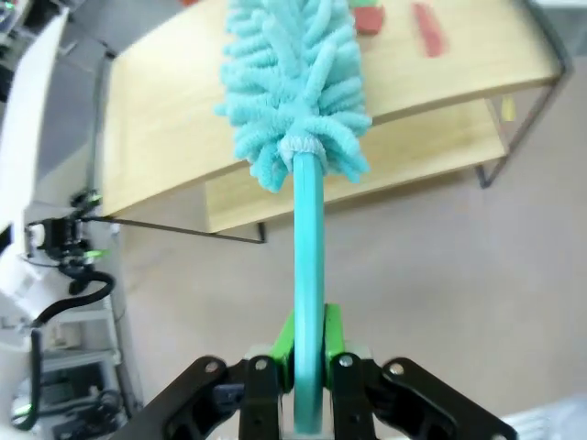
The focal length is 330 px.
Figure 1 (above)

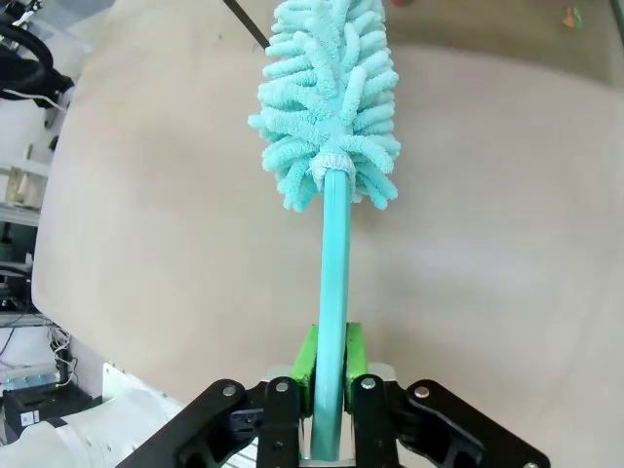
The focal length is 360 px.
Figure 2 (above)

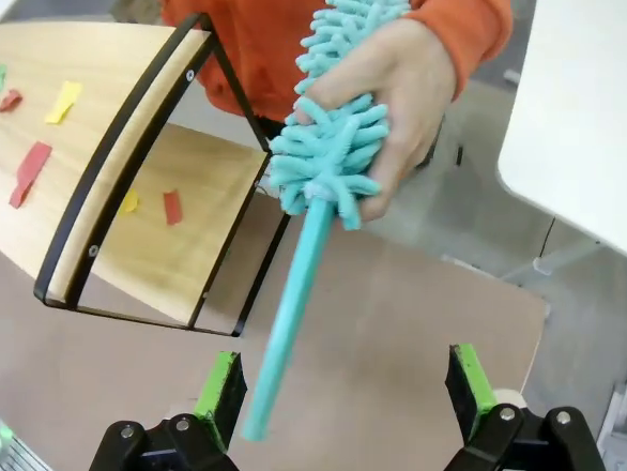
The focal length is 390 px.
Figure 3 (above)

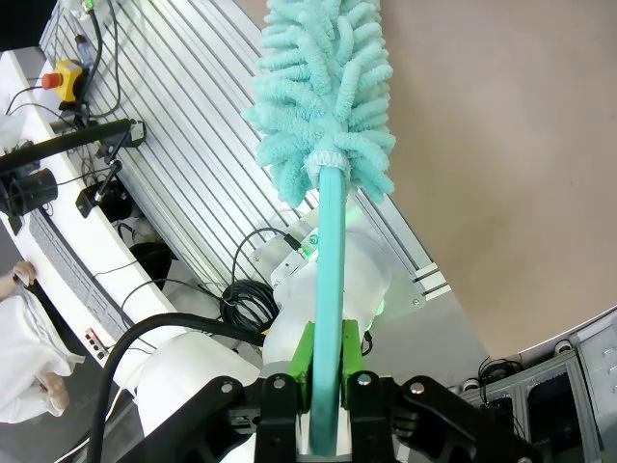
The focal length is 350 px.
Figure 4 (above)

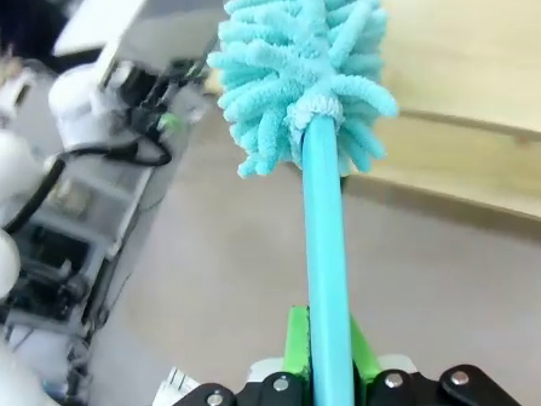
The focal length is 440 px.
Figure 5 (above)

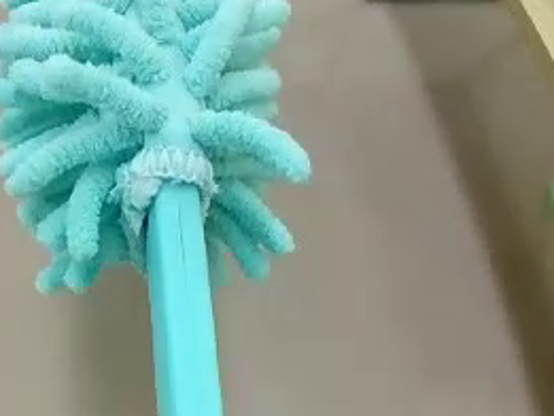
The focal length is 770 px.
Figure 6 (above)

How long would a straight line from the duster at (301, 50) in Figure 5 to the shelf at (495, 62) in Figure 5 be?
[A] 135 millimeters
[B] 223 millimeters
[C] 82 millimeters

B

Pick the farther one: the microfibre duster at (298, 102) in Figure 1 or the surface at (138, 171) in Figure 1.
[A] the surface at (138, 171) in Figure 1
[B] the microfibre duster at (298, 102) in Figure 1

A

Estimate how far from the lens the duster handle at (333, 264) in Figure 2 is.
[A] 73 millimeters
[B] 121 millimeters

B

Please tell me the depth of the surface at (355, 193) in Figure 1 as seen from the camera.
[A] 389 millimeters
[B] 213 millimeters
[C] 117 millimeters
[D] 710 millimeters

A

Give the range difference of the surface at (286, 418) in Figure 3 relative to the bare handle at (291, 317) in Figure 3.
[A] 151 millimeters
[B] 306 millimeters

B

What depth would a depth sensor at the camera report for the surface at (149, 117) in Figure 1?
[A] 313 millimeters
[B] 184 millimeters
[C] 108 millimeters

A

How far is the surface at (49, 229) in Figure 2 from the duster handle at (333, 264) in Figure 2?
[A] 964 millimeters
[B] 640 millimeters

B

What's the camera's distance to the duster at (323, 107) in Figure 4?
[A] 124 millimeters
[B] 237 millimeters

A

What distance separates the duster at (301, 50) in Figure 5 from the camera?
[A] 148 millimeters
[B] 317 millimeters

A

